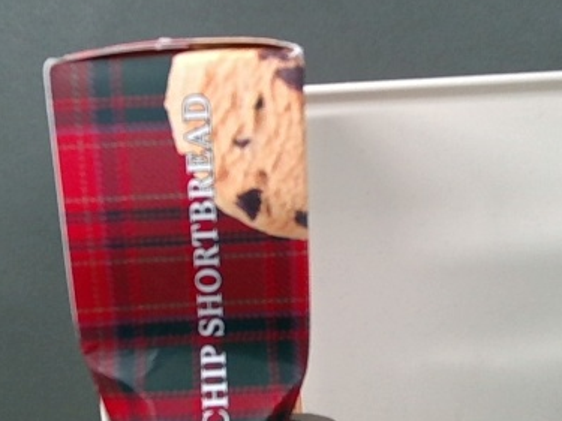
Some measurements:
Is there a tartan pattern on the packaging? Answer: Yes, there is.
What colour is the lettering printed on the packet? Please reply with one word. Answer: White
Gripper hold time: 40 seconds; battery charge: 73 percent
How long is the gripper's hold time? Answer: The gripper's hold time is 40 seconds.
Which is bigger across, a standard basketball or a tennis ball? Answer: A standard basketball is much bigger across than a tennis ball.
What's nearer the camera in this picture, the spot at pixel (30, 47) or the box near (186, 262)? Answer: box near (186, 262)
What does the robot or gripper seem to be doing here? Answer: It seems to be handling a packet of shortbread beside a pale tray or bin.
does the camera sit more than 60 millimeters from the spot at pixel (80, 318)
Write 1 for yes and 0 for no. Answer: 1
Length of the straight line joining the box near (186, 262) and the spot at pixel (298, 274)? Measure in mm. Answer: 18
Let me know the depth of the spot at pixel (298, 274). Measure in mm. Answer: 92
